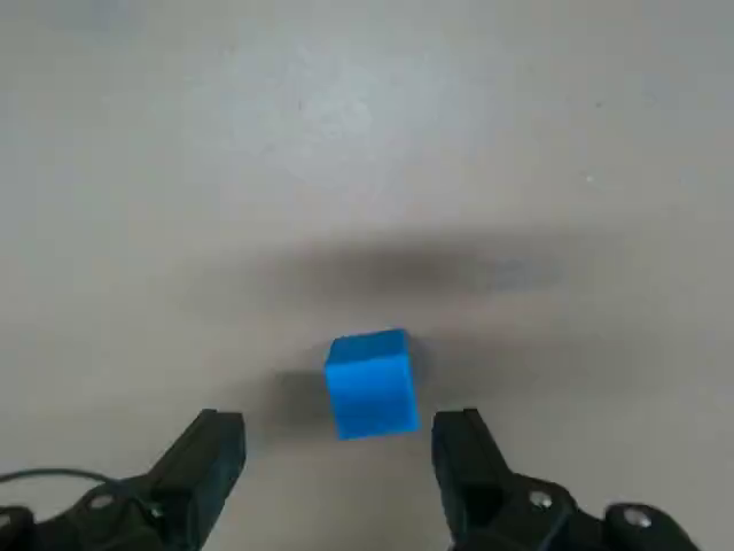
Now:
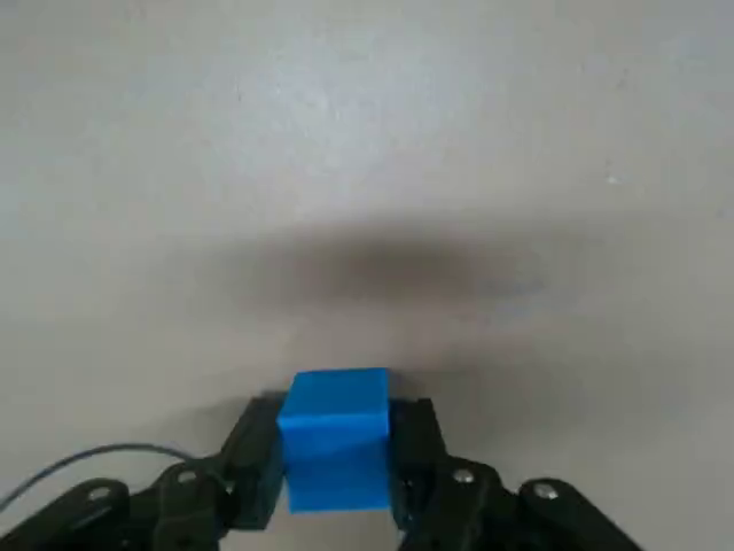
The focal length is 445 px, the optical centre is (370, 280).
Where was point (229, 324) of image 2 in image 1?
[270, 306]
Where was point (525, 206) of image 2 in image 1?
[519, 211]
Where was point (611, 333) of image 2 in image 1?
[590, 318]
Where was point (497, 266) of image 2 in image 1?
[495, 261]
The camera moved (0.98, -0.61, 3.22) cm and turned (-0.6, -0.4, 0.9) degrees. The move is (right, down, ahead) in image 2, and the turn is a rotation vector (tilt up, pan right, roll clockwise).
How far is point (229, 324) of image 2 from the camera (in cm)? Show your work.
Match in image 1: (270, 306)
Lens distortion: small
With the camera's turn undone = (270, 306) rotated by (0.6, 0.4, -0.9) degrees = (274, 303)
Shift in x = 274 − 229 = 45 px
Pixels from centre = 274 − 370 = -96 px
Depth = (focal length × move right − pixels from centre × move ahead) ÷ shift = (445 × 0.98 − (-96) × 3.22) ÷ 45 = (436.1 − (-309.12)) ÷ 45 = 745.22 ÷ 45 = 16.6 cm
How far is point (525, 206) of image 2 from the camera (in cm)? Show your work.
Match in image 1: (519, 211)
Lens distortion: small
With the camera's turn undone = (519, 211) rotated by (0.6, 0.4, -0.9) degrees = (522, 204)
Shift in x = 522 − 525 = -3 px, too small to triangulate
Depth by eye ≈ 15.6 cm
